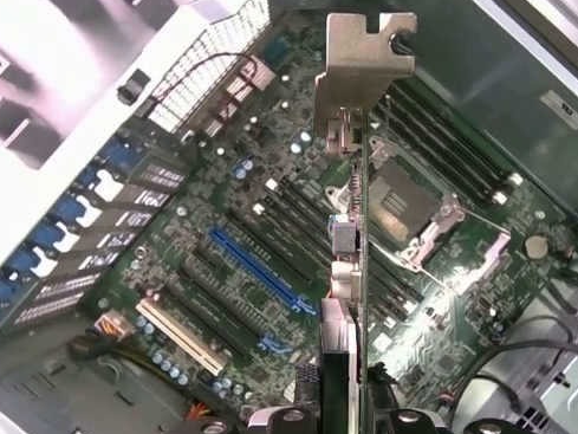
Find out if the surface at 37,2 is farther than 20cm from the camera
yes
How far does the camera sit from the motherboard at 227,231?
Its depth is about 38.9cm.
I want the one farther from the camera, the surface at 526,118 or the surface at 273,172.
The surface at 273,172, I'd say.
